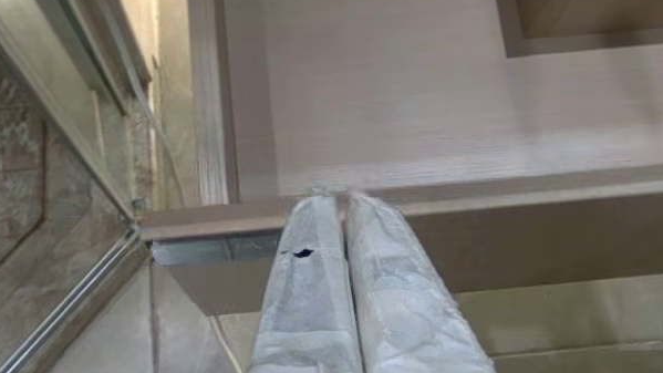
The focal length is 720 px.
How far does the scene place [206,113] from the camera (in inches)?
17.79

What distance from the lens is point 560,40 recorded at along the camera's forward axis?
0.623 metres

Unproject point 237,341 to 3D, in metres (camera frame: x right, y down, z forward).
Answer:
(-0.109, 0.174, 0.778)

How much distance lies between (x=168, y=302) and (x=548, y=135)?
0.442 metres

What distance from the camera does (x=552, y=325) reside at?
802 mm

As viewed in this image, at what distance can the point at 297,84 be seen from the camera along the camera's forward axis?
1.962 ft

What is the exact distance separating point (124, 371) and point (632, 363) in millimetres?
556

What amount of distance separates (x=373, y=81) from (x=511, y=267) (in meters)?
0.216

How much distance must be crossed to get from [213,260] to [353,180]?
21.7 cm

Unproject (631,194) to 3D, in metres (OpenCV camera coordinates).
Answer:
(0.144, 0.005, 0.362)

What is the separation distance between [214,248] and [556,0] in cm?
35.2

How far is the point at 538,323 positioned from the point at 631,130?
281 mm

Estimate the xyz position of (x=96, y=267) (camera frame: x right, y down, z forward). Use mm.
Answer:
(-261, 89, 760)

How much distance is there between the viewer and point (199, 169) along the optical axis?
44.1 cm

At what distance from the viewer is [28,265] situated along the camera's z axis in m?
0.770

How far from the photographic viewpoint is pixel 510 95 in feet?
1.987

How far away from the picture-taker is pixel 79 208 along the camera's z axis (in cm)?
79.7

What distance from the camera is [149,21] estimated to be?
2.768ft
